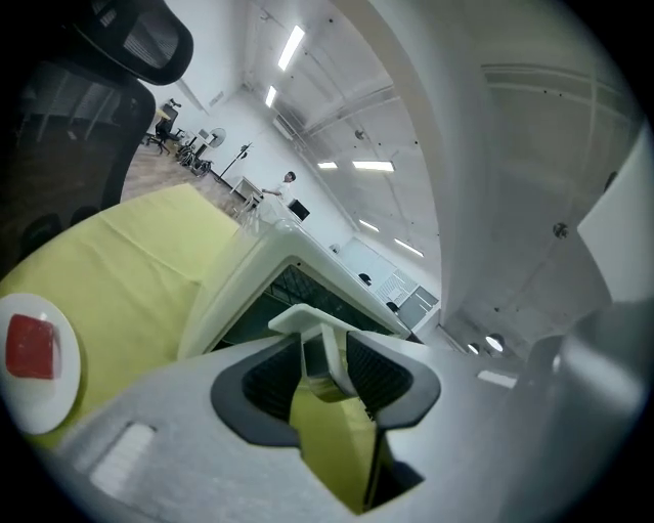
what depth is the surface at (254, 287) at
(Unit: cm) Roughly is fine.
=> 12 centimeters.
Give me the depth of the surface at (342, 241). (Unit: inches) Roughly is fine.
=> Maybe 242 inches.
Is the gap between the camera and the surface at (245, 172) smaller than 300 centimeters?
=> No
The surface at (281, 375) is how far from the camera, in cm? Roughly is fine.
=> Roughly 9 centimeters from the viewpoint.
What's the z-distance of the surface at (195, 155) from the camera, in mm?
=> Around 2767 millimeters.
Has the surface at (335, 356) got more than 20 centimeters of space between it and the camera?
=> No
